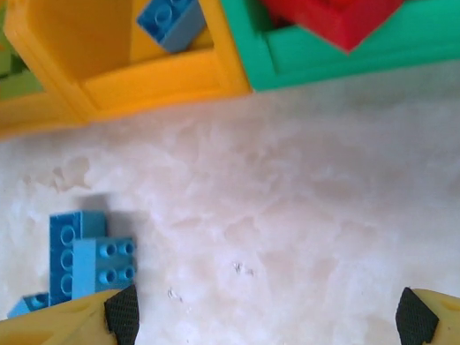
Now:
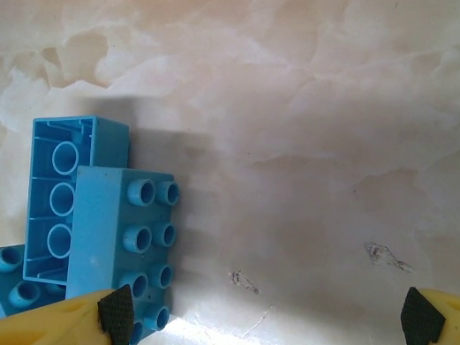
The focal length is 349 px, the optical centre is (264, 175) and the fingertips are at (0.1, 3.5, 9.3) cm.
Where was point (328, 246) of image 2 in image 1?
[215, 267]
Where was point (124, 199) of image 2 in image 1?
[97, 255]
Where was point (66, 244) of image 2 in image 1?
[70, 285]
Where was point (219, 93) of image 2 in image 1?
[151, 185]
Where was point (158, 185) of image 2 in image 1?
[118, 244]
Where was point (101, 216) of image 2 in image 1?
[86, 266]
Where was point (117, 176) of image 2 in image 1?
[93, 242]
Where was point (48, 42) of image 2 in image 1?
[55, 164]
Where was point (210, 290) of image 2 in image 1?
[156, 303]
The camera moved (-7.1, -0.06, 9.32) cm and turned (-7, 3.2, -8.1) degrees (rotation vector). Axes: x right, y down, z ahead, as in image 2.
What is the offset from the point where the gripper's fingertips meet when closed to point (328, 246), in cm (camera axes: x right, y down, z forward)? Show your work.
Same point in image 1: (215, 267)
Lens distortion: small
Corrected for the turn = (215, 267) rotated by (7, -3.2, 8.1) degrees = (187, 214)
Disparity in x = 187 − 328 = -141 px
Pixels from centre = 187 − 264 = -77 px
Depth = (focal length × move right − pixels from centre × move ahead) ÷ disparity = (349 × (-7.1) − (-77) × 9.32) ÷ (-141) = (-2477.9 − (-717.64)) ÷ (-141) = -1760.26 ÷ (-141) = 12.5 cm
Right of the camera = (x − centre x) × depth ÷ focal length = (328 − 264) × 12.5 ÷ 349 = 2.3 cm
Down from the camera = (y − centre y) × depth ÷ focal length = (246 − 175) × 12.5 ÷ 349 = 2.5 cm
Offset = (right, down, depth) − fingertips = (2.3, 2.5, 12.5) − (0.1, 3.5, 9.3) = (2.2, -1.0, 3.2) cm
Would closing now pinch that exact spot? no
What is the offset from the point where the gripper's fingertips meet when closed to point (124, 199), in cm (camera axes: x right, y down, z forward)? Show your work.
Same point in image 1: (97, 255)
Lens distortion: small
Corrected for the turn = (97, 255) rotated by (7, -3.2, 8.1) degrees = (69, 187)
Disparity in x = 69 − 124 = -55 px
Pixels from centre = 69 − 264 = -195 px
Depth = (focal length × move right − pixels from centre × move ahead) ÷ disparity = (349 × (-7.1) − (-195) × 9.32) ÷ (-55) = (-2477.9 − (-1817.4)) ÷ (-55) = -660.5 ÷ (-55) = 12.0 cm
Right of the camera = (x − centre x) × depth ÷ focal length = (124 − 264) × 12.0 ÷ 349 = -4.8 cm
Down from the camera = (y − centre y) × depth ÷ focal length = (199 − 175) × 12.0 ÷ 349 = 0.8 cm
Offset = (right, down, depth) − fingertips = (-4.8, 0.8, 12.0) − (0.1, 3.5, 9.3) = (-4.9, -2.7, 2.7) cm
Would closing now pinch that exact spot? no
